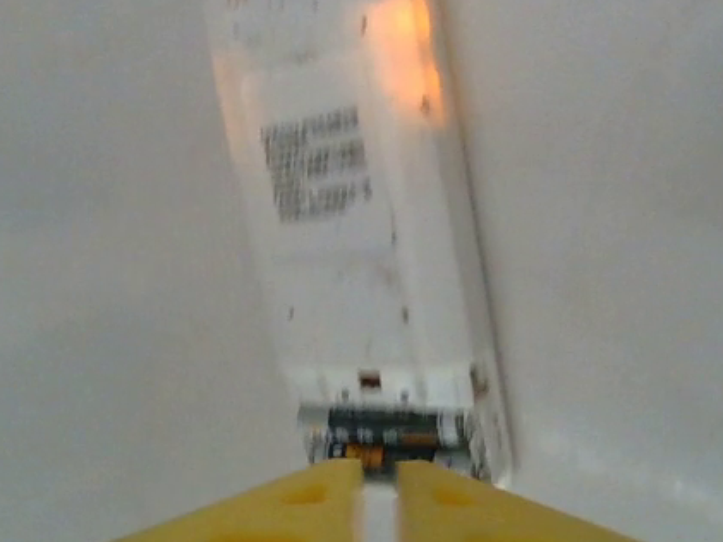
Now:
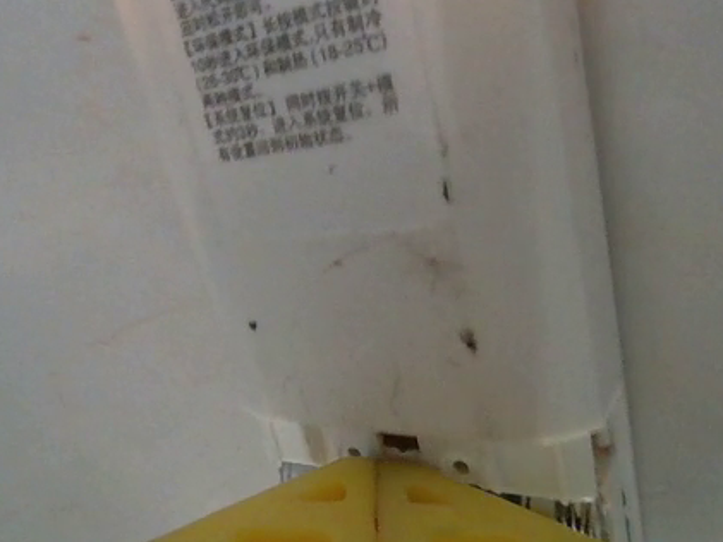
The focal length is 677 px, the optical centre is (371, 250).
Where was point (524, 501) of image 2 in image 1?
[437, 413]
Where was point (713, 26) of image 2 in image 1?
[530, 162]
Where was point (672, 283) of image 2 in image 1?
[519, 294]
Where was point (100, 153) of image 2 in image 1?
[198, 213]
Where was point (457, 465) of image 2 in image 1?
[403, 392]
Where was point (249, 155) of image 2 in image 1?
[296, 217]
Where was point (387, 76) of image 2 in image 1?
[367, 181]
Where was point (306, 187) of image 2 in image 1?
[325, 235]
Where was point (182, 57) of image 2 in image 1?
[264, 164]
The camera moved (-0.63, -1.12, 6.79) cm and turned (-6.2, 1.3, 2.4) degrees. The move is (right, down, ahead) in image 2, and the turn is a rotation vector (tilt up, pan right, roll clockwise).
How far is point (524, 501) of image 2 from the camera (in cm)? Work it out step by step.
Same point in image 1: (437, 413)
Lens distortion: small
Without the rotation = (437, 413) rotated by (6.2, -1.3, -2.4) degrees = (425, 334)
Disparity in y = 334 - 501 = -167 px
Pixels from centre = 334 - 250 = 84 px
Depth = (focal length · move down - pixels from centre · move ahead) / disparity = (677 · (-1.12) - 84 · 6.79) / (-167) = (-758.24 - 570.36) / (-167) = -1328.6 / (-167) = 8.0 cm
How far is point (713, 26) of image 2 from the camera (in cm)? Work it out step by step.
Same point in image 1: (530, 162)
Lens distortion: small
Without the rotation = (530, 162) rotated by (6.2, -1.3, -2.4) degrees = (512, 80)
Disparity in x = 512 - 713 = -201 px
Pixels from centre = 512 - 371 = 141 px
Depth = (focal length · move right - pixels from centre · move ahead) / disparity = (677 · (-0.63) - 141 · 6.79) / (-201) = (-426.51 - 957.39) / (-201) = -1383.9 / (-201) = 6.9 cm
